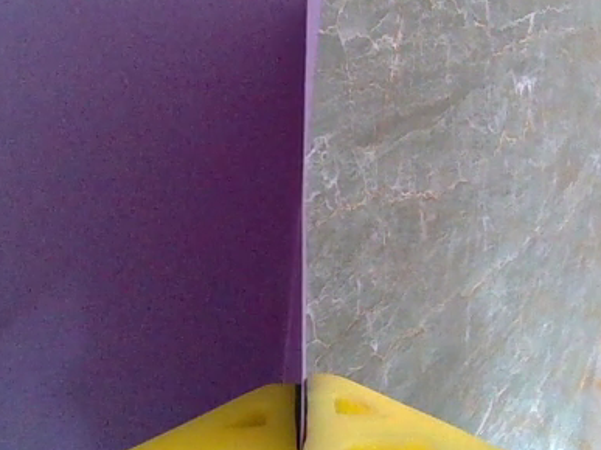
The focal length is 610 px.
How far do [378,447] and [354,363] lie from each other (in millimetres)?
138

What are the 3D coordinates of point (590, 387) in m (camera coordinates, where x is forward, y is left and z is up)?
(0.595, -0.280, -0.156)

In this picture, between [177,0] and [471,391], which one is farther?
[471,391]

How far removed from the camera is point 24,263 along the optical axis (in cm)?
10.3

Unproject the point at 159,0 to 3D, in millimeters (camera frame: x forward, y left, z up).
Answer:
(112, 27, 42)

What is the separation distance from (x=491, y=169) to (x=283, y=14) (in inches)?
6.40

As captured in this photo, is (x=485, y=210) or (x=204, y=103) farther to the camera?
(x=485, y=210)

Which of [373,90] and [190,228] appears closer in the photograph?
[190,228]

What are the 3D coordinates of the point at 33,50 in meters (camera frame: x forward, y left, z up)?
(0.096, 0.043, 0.028)

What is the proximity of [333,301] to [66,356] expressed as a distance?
0.307ft

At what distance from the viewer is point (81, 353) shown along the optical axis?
0.114 m

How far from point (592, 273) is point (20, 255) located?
1.623 feet

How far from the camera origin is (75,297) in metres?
0.111

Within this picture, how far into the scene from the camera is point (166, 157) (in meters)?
0.120

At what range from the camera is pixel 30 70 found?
3.81 inches

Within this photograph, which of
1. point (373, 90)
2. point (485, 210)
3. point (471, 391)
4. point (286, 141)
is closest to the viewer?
point (286, 141)

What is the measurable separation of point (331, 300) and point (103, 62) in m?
0.107

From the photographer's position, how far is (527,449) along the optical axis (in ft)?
1.425

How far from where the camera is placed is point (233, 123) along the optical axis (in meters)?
0.132

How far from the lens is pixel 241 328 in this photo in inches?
5.67

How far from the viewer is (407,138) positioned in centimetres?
20.6

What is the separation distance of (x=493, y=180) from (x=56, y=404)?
0.714 feet

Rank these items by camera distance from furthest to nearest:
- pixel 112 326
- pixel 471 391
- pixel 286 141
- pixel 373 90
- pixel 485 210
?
pixel 471 391 > pixel 485 210 > pixel 373 90 > pixel 286 141 > pixel 112 326
